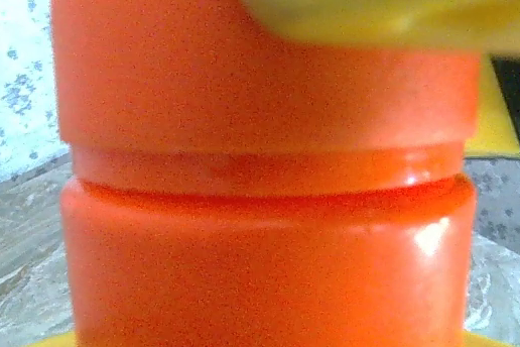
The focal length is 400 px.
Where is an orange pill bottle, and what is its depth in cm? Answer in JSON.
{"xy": [268, 197], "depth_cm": 4.6}
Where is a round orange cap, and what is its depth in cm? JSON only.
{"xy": [183, 100], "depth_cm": 4.4}
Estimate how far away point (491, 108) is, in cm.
9.1
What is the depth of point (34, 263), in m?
0.389
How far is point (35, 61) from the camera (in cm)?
43.8
